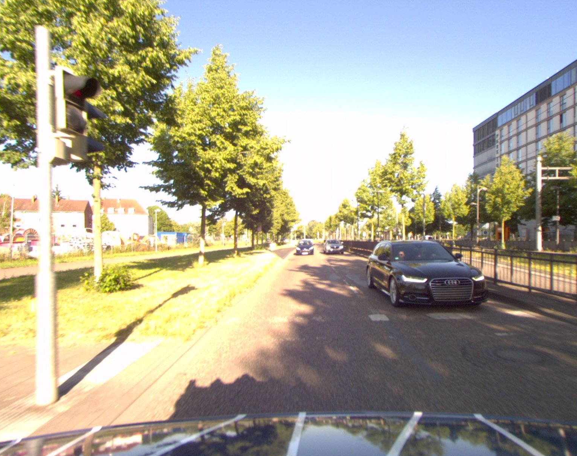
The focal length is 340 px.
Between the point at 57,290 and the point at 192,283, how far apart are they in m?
4.40

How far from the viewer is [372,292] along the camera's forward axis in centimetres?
988

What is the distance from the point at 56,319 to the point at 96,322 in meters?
1.14

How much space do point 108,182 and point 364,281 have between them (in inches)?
335

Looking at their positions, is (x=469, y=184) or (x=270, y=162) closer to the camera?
(x=270, y=162)

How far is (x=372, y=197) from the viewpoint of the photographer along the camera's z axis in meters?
28.2

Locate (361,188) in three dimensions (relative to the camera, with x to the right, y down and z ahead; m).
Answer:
(6.34, -3.32, 29.28)

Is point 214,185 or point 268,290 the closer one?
point 268,290

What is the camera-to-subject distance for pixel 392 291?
304 inches

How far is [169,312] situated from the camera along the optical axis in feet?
25.0

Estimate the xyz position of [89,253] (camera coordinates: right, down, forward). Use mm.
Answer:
(-15828, 2058, 28062)

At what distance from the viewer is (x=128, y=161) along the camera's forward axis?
1247cm

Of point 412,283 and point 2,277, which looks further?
point 2,277

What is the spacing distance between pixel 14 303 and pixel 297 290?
788cm

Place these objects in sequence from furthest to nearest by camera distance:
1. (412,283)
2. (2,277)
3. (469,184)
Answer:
(469,184), (2,277), (412,283)

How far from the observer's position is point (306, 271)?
1680 centimetres

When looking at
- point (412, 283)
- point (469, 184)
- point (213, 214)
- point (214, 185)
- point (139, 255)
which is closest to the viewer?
point (412, 283)

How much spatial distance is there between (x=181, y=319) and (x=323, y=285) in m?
5.83

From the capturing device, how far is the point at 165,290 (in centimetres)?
1175

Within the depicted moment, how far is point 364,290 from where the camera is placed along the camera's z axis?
10419 millimetres

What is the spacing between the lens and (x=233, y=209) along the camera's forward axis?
33.8 metres

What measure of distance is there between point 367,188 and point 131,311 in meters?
23.5

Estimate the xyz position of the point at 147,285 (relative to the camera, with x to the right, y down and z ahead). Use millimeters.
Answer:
(-5349, 2223, 13227)
